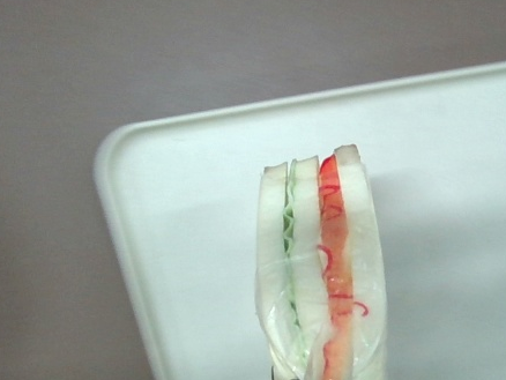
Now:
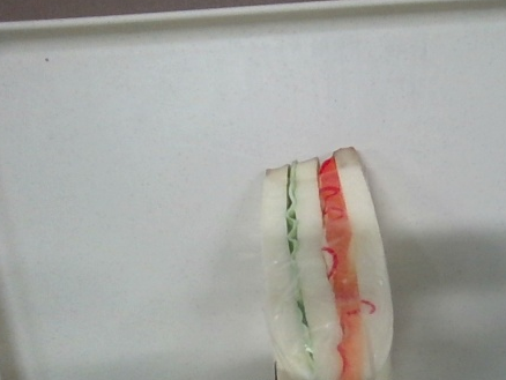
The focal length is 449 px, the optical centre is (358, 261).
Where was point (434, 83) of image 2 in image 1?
[451, 129]
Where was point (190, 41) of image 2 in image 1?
[279, 117]
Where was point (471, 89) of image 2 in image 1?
[477, 131]
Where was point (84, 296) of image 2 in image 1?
[213, 303]
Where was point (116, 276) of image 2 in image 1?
[235, 287]
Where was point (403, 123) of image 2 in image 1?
[432, 159]
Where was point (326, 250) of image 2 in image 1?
moved
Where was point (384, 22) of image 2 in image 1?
[413, 91]
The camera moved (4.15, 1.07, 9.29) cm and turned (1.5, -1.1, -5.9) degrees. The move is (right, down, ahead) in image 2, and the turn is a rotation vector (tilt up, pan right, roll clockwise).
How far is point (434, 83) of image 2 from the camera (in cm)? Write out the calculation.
Same point in image 1: (451, 129)
Lens distortion: small
With the camera's turn undone = (451, 129) rotated by (-1.5, 1.1, 5.9) degrees = (472, 152)
Disparity in y = 152 - 83 = 69 px
Pixels from centre = 152 - 261 = -109 px
Depth = (focal length · move down - pixels from centre · move ahead) / disparity = (449 · 1.07 - (-109) · 9.29) / 69 = (480.43 - (-1012.61)) / 69 = 1493.04 / 69 = 21.6 cm
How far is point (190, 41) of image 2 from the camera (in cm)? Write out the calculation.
Same point in image 1: (279, 117)
Lens distortion: small
With the camera's turn undone = (279, 117) rotated by (-1.5, 1.1, 5.9) degrees = (303, 123)
Disparity in x = 303 - 190 = 113 px
Pixels from centre = 303 - 358 = -55 px
Depth = (focal length · move right - pixels from centre · move ahead) / disparity = (449 · 4.15 - (-55) · 9.29) / 113 = (1863.35 - (-510.95)) / 113 = 2374.3 / 113 = 21.0 cm
